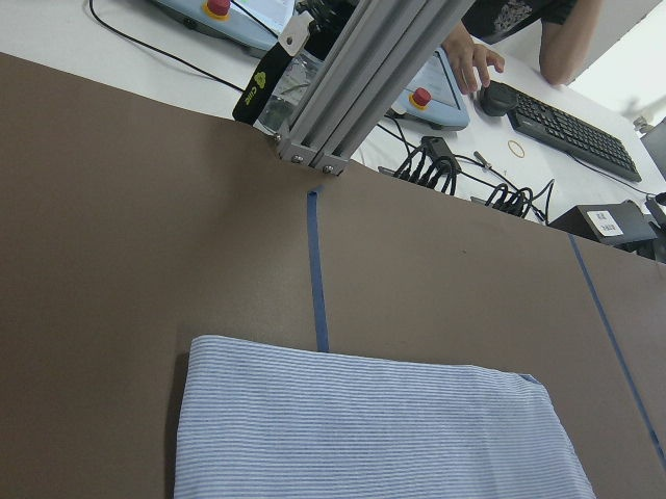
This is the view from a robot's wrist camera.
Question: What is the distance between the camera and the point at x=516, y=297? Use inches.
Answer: It's roughly 20 inches from the lens.

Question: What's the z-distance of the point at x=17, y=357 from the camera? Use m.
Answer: Roughly 0.26 metres from the viewpoint.

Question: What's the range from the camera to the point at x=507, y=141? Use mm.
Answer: It's 944 millimetres away.

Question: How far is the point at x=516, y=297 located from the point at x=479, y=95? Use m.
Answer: I get 0.58 metres.

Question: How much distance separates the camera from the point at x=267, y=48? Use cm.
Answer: 67 centimetres from the camera.

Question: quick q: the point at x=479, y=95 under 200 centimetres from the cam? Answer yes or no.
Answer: yes

